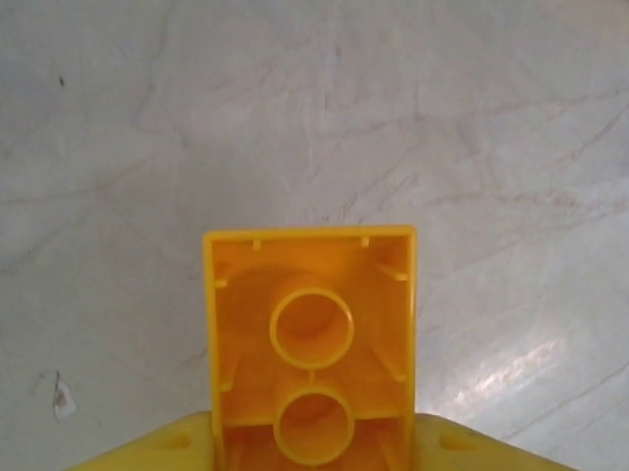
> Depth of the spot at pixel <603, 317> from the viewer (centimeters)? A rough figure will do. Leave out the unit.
15
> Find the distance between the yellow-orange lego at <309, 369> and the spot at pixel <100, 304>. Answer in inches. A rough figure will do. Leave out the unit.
3
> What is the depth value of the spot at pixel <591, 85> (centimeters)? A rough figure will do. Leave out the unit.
16
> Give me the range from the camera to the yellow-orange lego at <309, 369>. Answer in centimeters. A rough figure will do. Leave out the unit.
8
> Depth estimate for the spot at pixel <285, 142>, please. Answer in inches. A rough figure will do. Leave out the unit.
6
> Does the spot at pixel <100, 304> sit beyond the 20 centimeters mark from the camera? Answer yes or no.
no
